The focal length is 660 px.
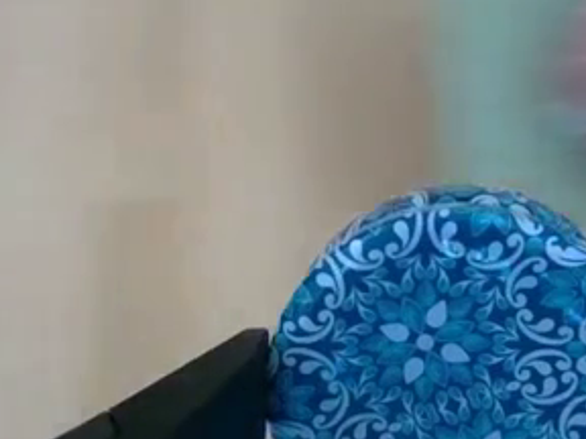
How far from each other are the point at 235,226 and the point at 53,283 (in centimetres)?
7.9

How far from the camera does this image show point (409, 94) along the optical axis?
32.4 cm

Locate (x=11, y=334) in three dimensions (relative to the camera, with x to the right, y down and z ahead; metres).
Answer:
(-0.114, 0.048, 0.293)

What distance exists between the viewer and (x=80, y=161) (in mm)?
313

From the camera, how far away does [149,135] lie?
0.316 m

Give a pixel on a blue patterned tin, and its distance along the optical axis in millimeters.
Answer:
(464, 393), 94 millimeters

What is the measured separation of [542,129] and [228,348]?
0.381 ft

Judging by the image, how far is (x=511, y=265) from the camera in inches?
3.50

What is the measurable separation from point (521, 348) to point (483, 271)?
1.3cm

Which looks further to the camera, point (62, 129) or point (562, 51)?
point (62, 129)

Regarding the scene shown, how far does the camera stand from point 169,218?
30.6 centimetres

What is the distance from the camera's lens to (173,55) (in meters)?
0.327

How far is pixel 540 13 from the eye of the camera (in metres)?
0.182

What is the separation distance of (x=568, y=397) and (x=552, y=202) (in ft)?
0.289

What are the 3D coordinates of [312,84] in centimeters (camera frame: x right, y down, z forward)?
(1.1, -6.5, 32.4)

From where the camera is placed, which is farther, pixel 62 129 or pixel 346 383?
pixel 62 129

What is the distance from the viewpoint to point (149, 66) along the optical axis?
12.81 inches

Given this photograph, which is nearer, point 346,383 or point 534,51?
point 346,383
